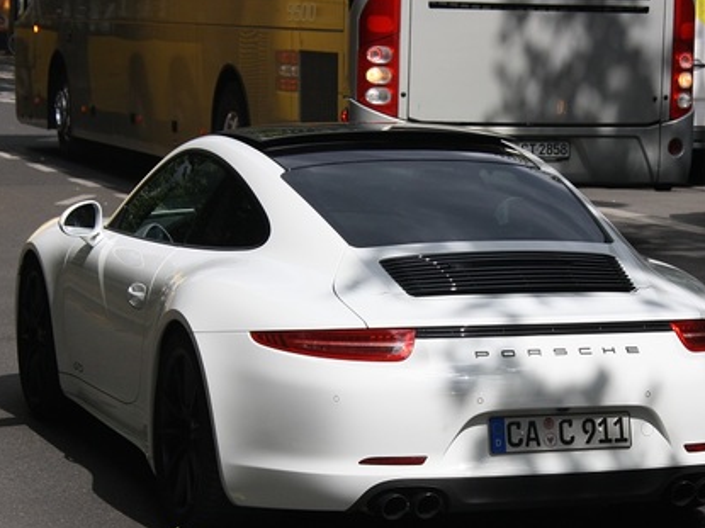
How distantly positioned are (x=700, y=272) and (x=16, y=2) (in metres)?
14.4

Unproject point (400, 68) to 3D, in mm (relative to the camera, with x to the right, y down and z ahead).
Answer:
(357, -1463, 16542)

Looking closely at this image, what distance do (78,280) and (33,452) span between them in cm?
76

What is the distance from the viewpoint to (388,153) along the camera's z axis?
7895mm

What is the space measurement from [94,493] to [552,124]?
31.0 ft

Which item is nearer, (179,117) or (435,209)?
(435,209)

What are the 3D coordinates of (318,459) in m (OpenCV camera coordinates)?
(-0.10, 0.59, 6.70)

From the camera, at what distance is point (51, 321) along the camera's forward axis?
920 centimetres

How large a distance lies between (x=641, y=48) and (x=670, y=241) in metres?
1.53

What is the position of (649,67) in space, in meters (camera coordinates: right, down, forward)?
(2.32, -1.54, 17.22)

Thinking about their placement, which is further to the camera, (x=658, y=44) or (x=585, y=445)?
(x=658, y=44)

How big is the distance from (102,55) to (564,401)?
56.5ft

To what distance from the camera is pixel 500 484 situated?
668cm

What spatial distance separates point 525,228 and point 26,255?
9.59 ft

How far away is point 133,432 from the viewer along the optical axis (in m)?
8.01

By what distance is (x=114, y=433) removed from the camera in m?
9.35

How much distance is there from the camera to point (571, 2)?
56.3ft

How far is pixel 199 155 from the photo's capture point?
826 cm

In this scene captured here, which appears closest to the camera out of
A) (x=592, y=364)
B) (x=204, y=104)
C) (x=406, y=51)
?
(x=592, y=364)

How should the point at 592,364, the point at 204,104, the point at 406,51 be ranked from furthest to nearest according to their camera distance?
1. the point at 204,104
2. the point at 406,51
3. the point at 592,364

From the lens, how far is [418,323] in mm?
6663

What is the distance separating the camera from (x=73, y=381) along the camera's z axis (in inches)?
349
